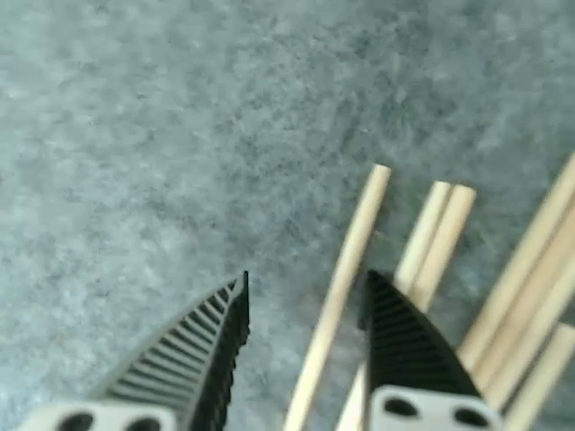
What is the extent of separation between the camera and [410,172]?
12.9cm

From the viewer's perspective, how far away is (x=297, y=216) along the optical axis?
0.138 m

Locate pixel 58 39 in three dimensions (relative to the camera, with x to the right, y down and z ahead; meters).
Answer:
(-0.081, -0.064, 0.145)

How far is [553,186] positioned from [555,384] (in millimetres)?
63

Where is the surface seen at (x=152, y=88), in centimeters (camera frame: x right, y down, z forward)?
(-4.6, -4.5, 14.1)

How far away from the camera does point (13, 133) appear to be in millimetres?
152

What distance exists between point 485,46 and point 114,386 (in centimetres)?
13.1

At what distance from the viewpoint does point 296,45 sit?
129 millimetres

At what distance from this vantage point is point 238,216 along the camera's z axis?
0.141 meters

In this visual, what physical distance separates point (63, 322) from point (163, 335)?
8.5 centimetres

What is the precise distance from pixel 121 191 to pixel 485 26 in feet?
0.426

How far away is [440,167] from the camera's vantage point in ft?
0.416

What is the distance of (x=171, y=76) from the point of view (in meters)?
0.139

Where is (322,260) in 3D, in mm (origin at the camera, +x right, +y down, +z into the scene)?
(12, 14, 138)

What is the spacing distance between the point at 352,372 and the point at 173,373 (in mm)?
75

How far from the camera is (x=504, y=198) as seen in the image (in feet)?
0.411

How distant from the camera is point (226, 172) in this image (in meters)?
0.140
